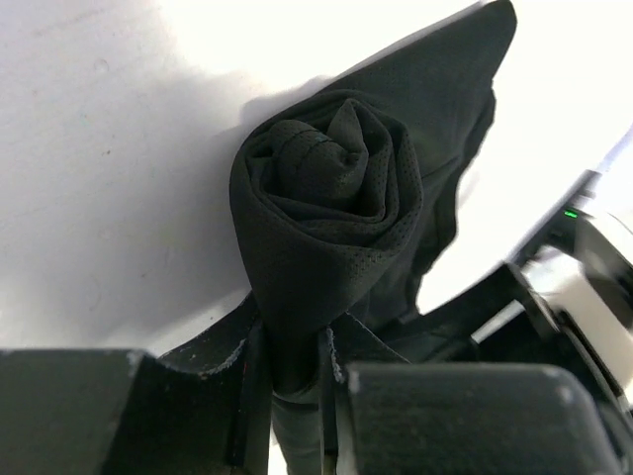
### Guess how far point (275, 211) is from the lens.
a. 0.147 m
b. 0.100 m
b

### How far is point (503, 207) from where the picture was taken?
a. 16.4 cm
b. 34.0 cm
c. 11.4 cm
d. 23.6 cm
b

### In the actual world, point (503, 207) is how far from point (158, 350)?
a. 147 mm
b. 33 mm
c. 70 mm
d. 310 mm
d

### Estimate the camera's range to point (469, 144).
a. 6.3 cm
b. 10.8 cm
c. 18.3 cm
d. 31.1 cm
c

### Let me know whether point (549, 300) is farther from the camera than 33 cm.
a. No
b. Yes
a

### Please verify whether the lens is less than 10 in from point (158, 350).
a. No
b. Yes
b

